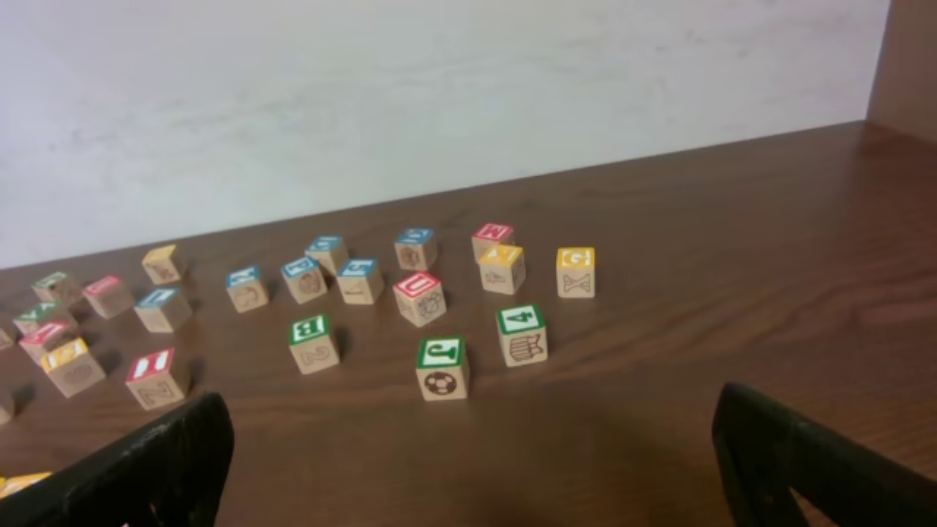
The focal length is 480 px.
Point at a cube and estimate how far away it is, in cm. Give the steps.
Position in the image: (521, 327)
Opposite edges: (517, 306), (527, 364)
Size in the image = √((527 − 517)² + (364 − 306)²) = 59 px
Real size ≈ 4.1 cm
Depth = focal length × real size ÷ size in the image = 480 × 4.1 ÷ 59 = 33.4 cm
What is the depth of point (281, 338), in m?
0.406
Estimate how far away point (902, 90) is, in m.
0.556
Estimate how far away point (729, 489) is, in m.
0.088
